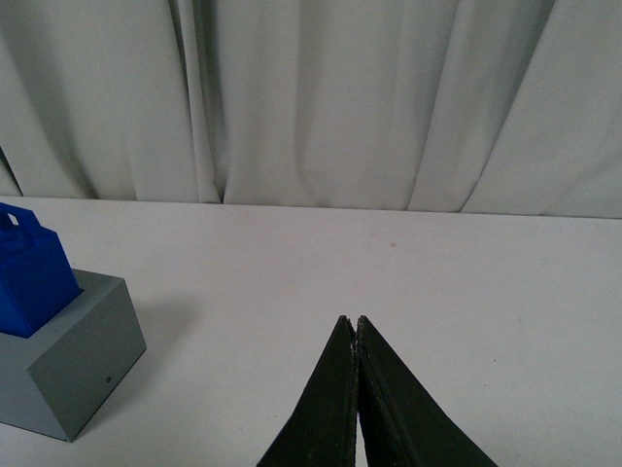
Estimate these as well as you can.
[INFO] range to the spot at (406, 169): 52 centimeters
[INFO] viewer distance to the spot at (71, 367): 26 centimeters
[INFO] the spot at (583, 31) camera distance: 39 centimeters
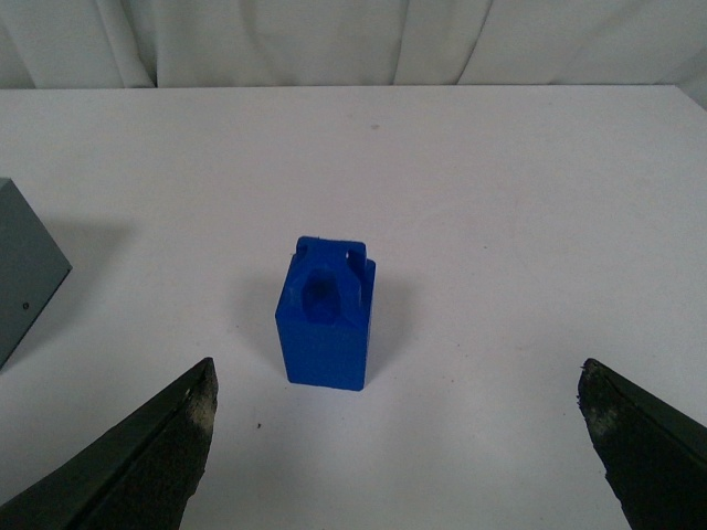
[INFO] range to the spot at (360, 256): 21 centimeters
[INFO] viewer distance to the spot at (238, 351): 28 centimeters
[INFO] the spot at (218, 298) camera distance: 30 centimeters
